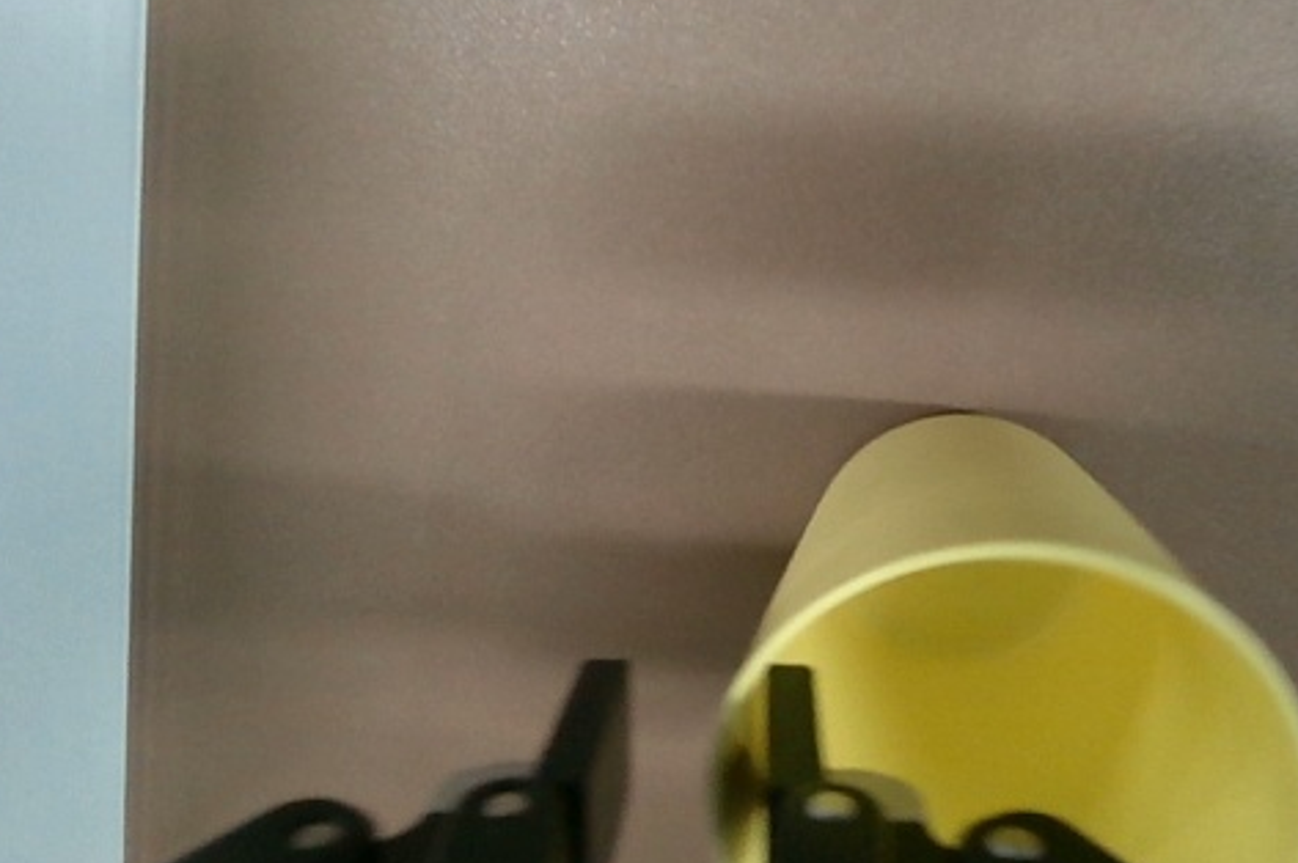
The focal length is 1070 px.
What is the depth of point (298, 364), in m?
0.208
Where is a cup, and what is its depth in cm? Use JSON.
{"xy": [1005, 641], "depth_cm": 21.2}
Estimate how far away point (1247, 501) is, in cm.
21.1
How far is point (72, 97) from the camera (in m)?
0.192
